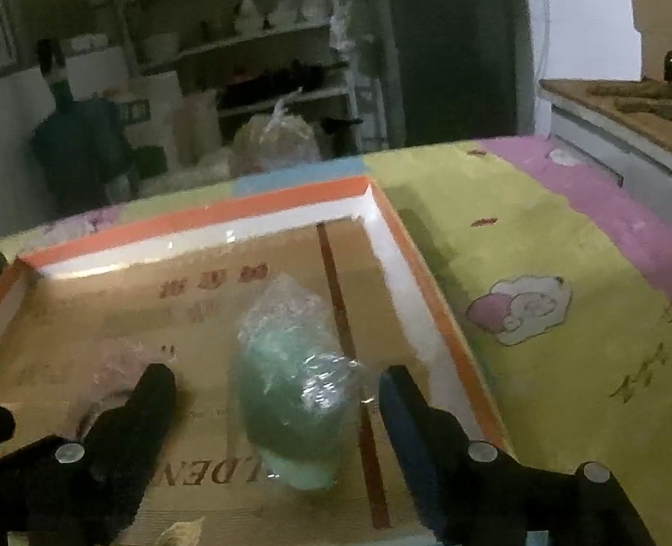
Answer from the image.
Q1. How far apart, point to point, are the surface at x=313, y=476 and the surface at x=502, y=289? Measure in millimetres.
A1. Roughly 143mm in a straight line.

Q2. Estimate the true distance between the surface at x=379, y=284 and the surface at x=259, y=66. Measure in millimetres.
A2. About 2004mm, straight-line.

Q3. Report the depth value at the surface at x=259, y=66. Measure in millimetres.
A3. Estimated at 1880mm.

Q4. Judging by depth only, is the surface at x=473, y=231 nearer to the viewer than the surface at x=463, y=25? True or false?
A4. true

